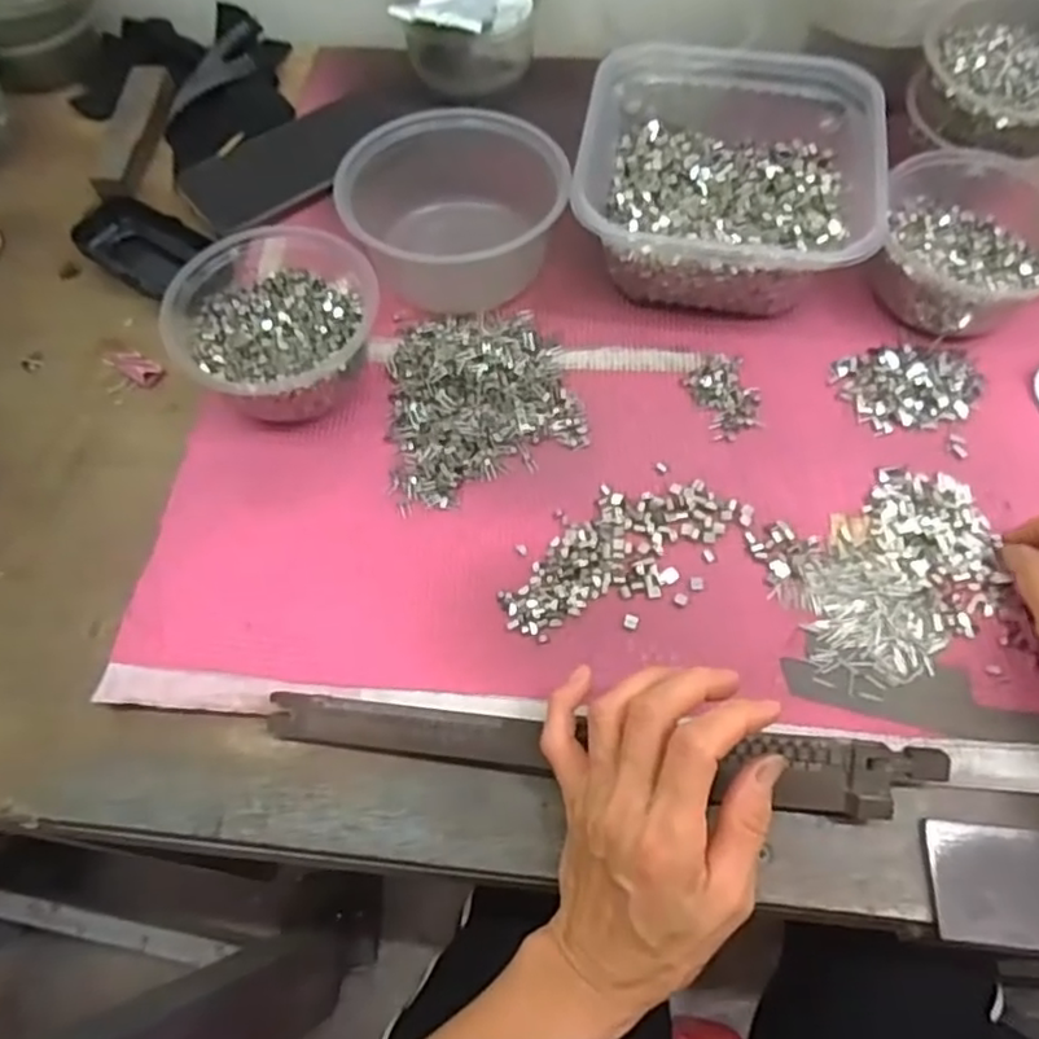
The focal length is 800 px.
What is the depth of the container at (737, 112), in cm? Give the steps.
Edges: (571, 181), (887, 181)
Physical size ≈ 19.8 cm
Apparent size = 887 − 571 = 316 px
Depth = focal length × physical size / apparent size = 800 × 19.8 / 316 = 50.1 cm
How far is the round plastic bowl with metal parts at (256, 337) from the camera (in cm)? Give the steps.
Edges: (158, 320), (376, 320)
Physical size ≈ 12.7 cm
Apparent size = 376 − 158 = 218 px
Depth = focal length × physical size / apparent size = 800 × 12.7 / 218 = 46.6 cm
